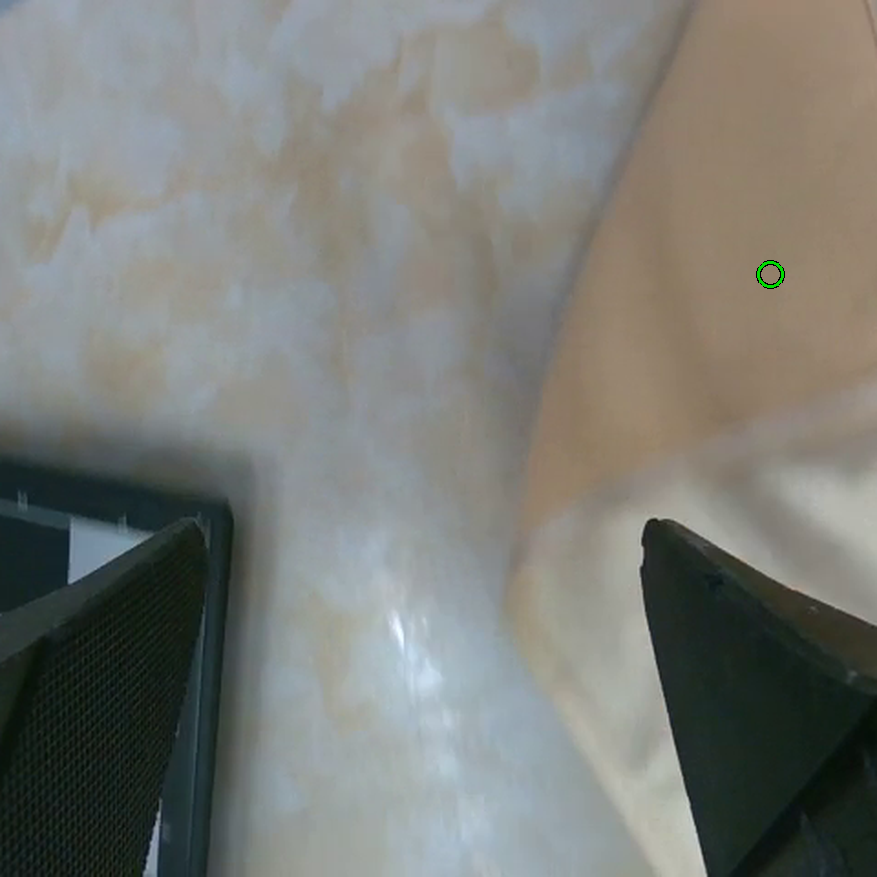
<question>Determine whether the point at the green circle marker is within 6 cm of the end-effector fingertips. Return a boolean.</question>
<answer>false</answer>
